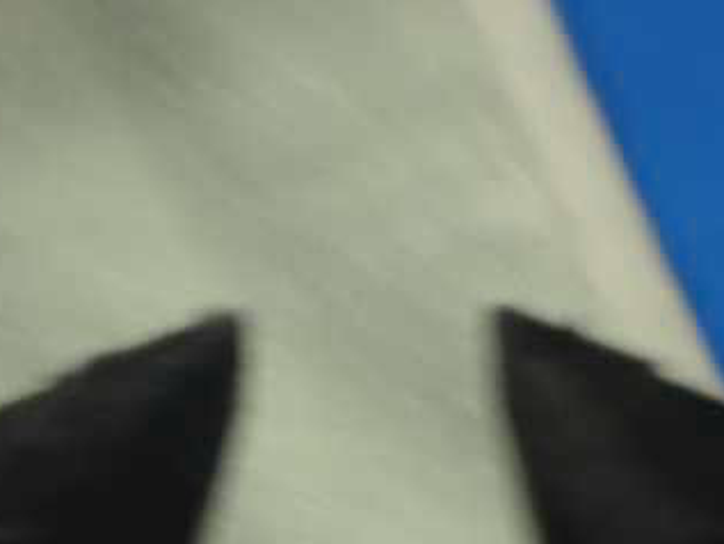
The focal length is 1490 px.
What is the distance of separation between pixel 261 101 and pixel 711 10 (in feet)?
0.405

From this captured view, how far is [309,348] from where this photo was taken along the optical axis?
13.42 inches

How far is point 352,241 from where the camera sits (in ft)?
1.132

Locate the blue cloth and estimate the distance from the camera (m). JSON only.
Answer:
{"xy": [704, 140], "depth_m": 0.380}

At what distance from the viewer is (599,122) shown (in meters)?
0.363

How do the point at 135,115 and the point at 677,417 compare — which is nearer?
the point at 677,417

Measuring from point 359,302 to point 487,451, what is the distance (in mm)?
46

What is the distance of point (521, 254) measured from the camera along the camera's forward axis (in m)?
0.354

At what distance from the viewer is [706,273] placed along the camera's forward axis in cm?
37.5

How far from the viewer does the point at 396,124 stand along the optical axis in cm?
34.9

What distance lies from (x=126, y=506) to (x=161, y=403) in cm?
1.1

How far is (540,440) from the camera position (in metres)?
0.141

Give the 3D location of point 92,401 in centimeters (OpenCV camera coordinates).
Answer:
(-2.1, 1.0, 11.5)

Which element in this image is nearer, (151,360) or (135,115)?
(151,360)

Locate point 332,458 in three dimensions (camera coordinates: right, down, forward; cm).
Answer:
(-0.7, 4.3, 34.0)

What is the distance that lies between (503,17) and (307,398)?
0.103m

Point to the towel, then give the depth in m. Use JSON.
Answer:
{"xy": [62, 26], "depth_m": 0.336}

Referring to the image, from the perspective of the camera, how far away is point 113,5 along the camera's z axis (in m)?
0.338
